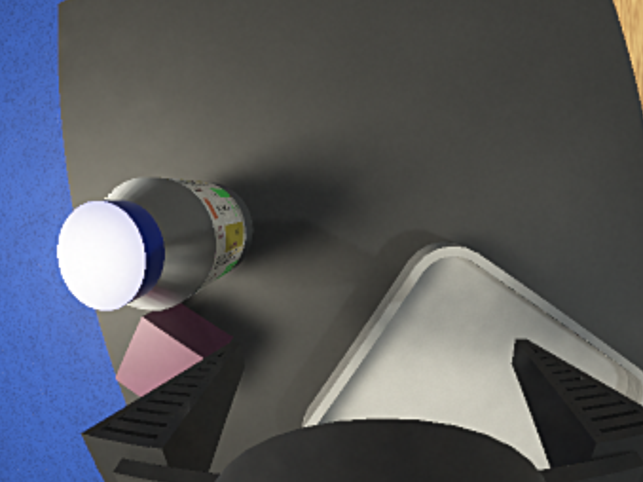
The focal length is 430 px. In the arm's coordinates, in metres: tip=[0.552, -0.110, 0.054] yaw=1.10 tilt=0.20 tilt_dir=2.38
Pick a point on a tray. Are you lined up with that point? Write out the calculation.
Tray: at (461, 352)
Going straight down, the gripper lands at: (369, 310)
Offset right in the image: about 0.045 m
Offset up in the image: about -0.022 m
Image right, in the arm's axes = (cos(yaw), sin(yaw)) = (cos(1.10), sin(1.10)) = (0.454, 0.891)
Image up, in the arm's axes = (-sin(yaw), cos(yaw)) = (-0.891, 0.454)
Move = offset right * image right + offset up * image up = 0.045 * (0.454, 0.891) + (-0.022) * (-0.891, 0.454) = (0.040, 0.030) m
New position = tip + move = (0.552, -0.110) + (0.040, 0.030) = (0.592, -0.080) m
Distance to move = sqrt(0.040^2 + 0.030^2) = 0.050 m
Lined up (within 0.02 m)? 0.050 >= 0.02, so no
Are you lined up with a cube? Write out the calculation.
Cube: at (167, 348)
Going straight down, the gripper lands at: (369, 310)
Offset right in the image: about -0.088 m
Offset up in the image: about -0.006 m
Image right, in the arm's axes = (cos(yaw), sin(yaw)) = (cos(1.10), sin(1.10)) = (0.454, 0.891)
Image up, in the arm's axes = (-sin(yaw), cos(yaw)) = (-0.891, 0.454)
Move = offset right * image right + offset up * image up = -0.088 * (0.454, 0.891) + (-0.006) * (-0.891, 0.454) = (-0.035, -0.081) m
New position = tip + move = (0.552, -0.110) + (-0.035, -0.081) = (0.517, -0.191) m
Distance to move = sqrt((-0.035)^2 + (-0.081)^2) = 0.088 m
Lined up (within 0.02 m)? 0.088 >= 0.02, so no
